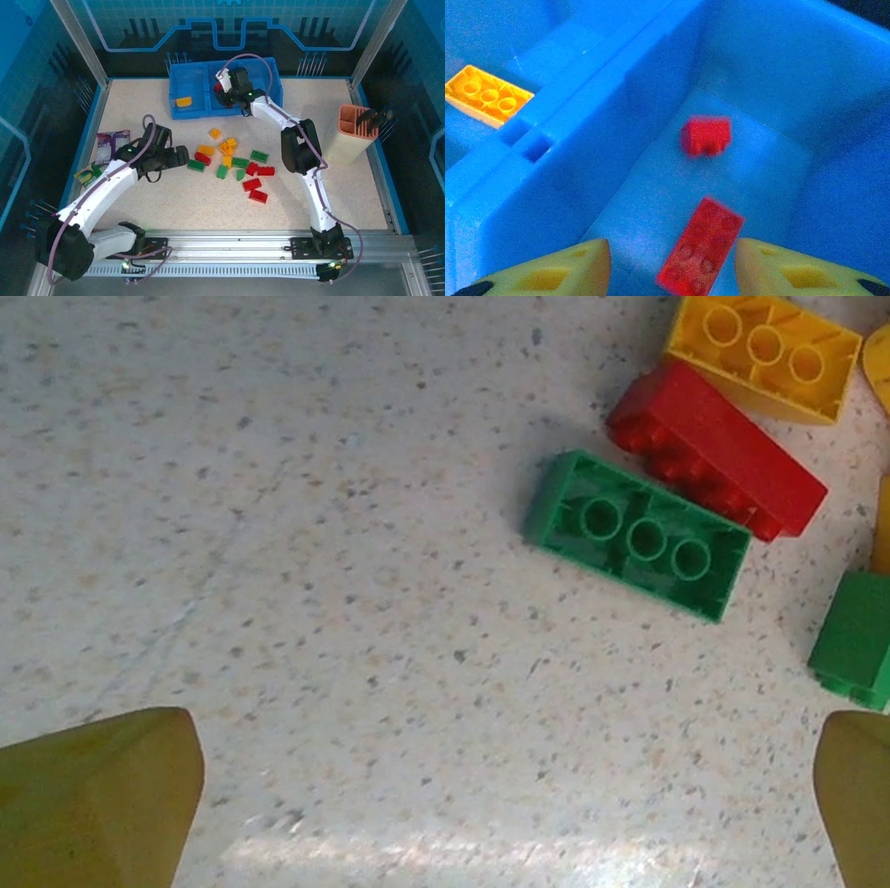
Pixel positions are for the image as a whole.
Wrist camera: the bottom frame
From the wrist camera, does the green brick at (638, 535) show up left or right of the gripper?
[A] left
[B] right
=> [B] right
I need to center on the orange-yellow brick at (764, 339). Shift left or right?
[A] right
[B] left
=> [A] right
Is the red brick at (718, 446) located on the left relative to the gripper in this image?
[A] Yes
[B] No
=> [B] No
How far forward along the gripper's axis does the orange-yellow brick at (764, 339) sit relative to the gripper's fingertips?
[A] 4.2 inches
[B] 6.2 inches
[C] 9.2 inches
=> [B] 6.2 inches
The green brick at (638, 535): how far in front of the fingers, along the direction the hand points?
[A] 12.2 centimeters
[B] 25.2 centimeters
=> [A] 12.2 centimeters
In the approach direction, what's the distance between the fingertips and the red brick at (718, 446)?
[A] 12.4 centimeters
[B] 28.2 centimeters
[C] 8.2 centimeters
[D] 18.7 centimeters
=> [A] 12.4 centimeters
